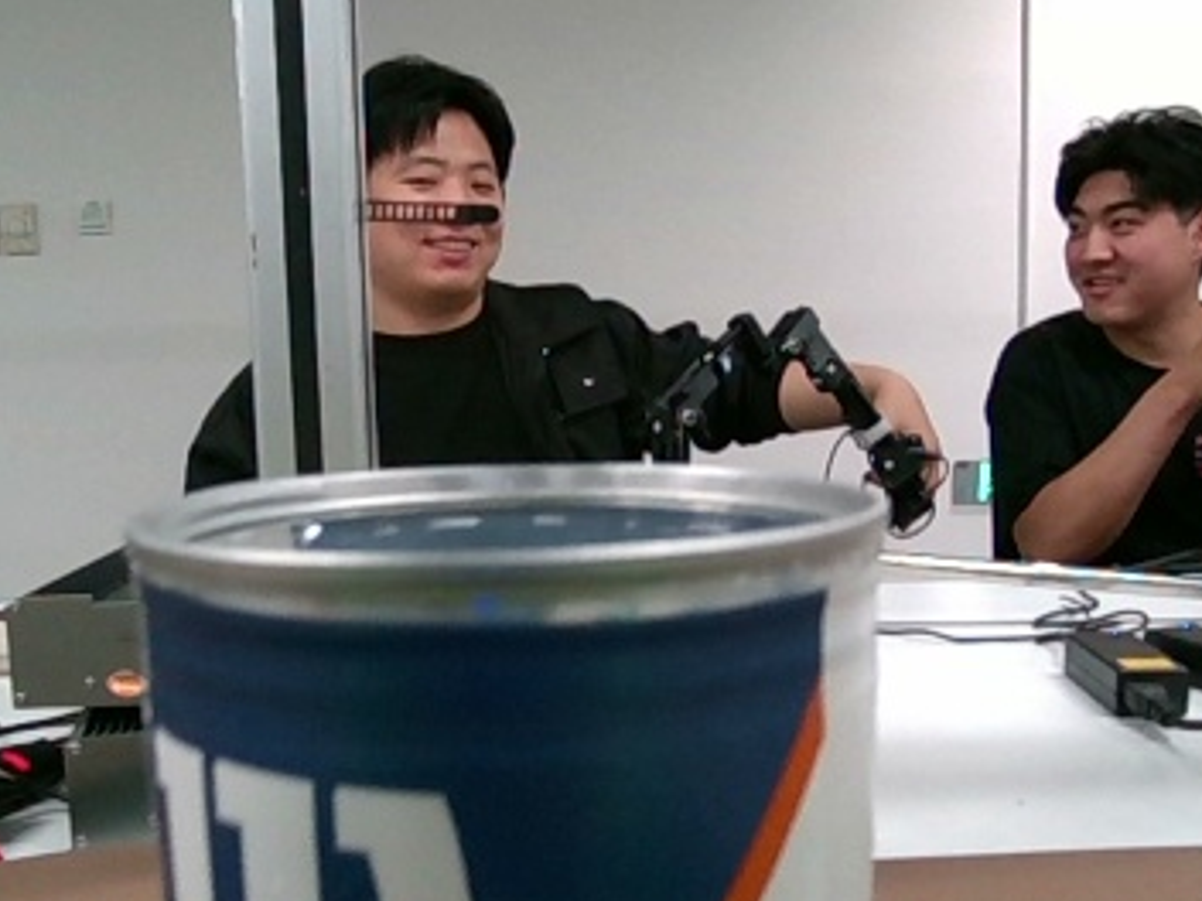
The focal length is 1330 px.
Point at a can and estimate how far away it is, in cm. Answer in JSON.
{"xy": [510, 735], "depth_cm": 10.3}
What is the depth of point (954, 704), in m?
0.835
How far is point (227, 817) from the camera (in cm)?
11.3
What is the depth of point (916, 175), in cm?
335.9
